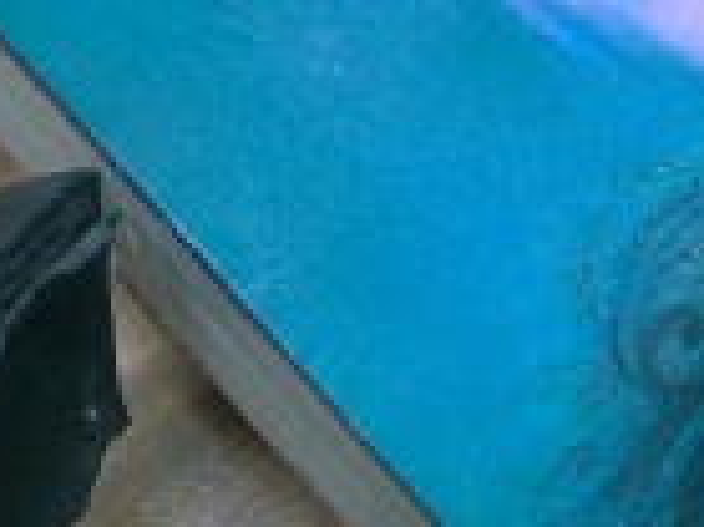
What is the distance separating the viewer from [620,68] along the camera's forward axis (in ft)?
0.31

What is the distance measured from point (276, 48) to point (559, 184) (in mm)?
26

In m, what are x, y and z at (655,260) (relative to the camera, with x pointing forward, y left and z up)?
(0.087, -0.025, 0.000)

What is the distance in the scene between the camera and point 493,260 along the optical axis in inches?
3.36

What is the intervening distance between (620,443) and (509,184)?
0.072ft

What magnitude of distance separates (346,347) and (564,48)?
0.03 metres

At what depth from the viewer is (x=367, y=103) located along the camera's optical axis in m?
0.09

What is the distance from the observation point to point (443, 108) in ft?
0.29

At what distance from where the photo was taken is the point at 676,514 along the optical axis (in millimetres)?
81

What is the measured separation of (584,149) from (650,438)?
24 millimetres

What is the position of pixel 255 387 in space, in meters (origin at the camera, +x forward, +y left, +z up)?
(0.093, 0.008, -0.010)

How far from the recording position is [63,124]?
0.09 m

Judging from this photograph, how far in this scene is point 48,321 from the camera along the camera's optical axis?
81 millimetres

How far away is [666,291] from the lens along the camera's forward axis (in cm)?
8.6

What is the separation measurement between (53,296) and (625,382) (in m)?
0.04

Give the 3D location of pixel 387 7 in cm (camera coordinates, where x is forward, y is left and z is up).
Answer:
(9.3, -0.3, 2.2)

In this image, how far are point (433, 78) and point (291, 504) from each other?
0.05 metres

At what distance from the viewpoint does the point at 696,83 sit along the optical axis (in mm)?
94
